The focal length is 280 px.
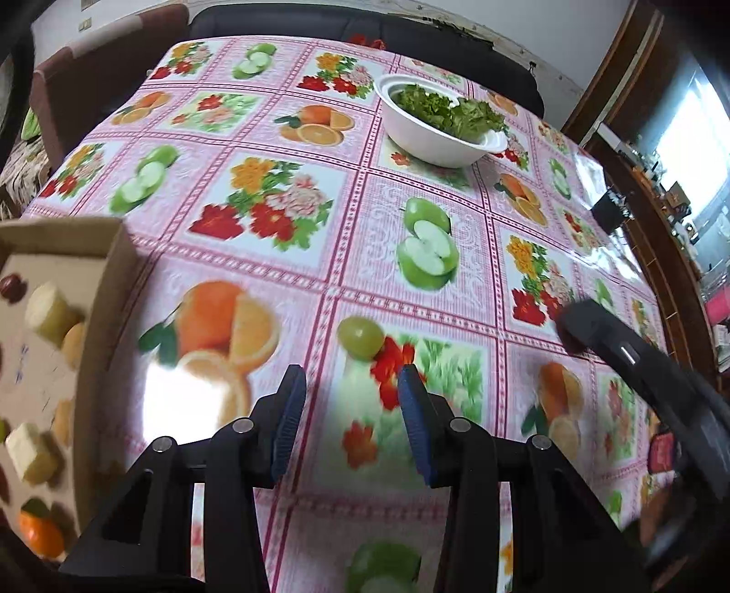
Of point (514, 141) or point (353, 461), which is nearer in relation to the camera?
point (353, 461)

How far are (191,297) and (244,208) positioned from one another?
0.076m

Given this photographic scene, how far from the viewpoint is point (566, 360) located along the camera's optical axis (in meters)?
0.183

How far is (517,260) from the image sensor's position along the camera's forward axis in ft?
0.721

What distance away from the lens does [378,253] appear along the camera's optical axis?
7.45 inches

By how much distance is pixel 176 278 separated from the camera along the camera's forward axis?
0.152m

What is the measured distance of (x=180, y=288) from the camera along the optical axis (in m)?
0.150

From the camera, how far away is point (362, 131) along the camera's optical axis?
0.262 metres

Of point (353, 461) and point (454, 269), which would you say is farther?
point (454, 269)

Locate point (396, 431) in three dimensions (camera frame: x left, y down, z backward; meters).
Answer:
(-0.024, 0.071, -0.139)

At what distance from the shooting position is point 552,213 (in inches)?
11.08

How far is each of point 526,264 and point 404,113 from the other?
0.172m

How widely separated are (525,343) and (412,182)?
165mm

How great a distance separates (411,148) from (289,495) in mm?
284

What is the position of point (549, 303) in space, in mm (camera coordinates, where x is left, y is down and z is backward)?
(-177, 4, -207)

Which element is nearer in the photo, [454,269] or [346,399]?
[346,399]

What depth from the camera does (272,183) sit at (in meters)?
0.200
